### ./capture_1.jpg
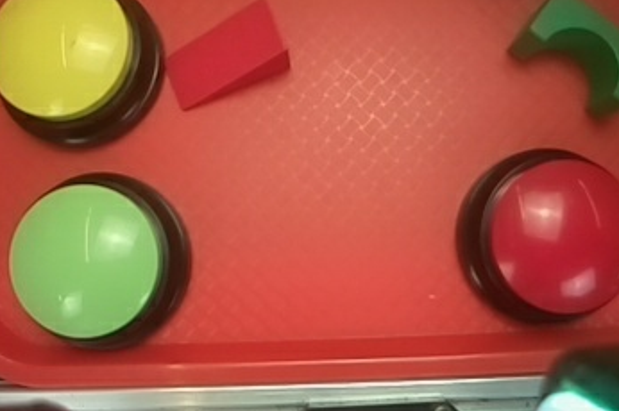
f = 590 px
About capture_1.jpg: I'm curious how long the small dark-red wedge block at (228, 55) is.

2.4 inches

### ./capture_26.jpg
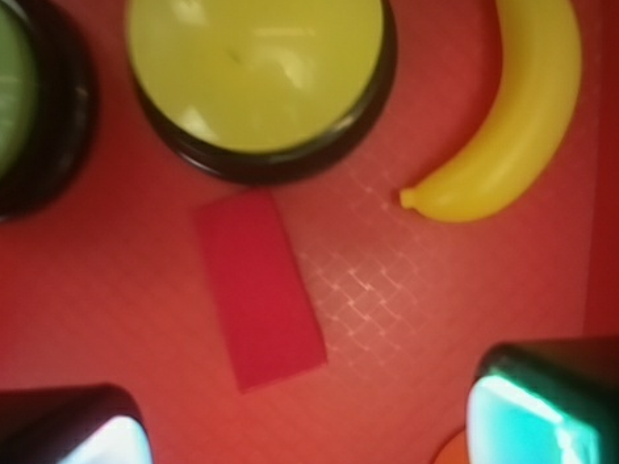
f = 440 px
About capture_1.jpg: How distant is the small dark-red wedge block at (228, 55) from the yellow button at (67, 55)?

3.0 inches

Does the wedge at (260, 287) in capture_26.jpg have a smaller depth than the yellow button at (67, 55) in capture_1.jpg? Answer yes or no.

yes

